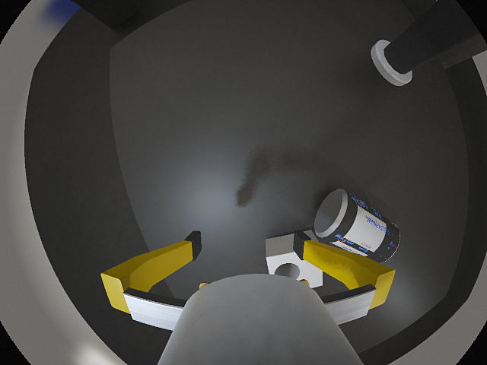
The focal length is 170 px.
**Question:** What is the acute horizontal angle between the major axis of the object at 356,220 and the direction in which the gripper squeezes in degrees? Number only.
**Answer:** 27

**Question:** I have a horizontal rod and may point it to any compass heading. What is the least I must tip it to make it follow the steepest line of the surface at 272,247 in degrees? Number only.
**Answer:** 90

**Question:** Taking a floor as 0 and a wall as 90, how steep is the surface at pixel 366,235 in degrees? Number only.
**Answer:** 0

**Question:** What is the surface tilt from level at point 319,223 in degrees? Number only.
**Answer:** 90

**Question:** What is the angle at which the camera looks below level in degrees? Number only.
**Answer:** 81

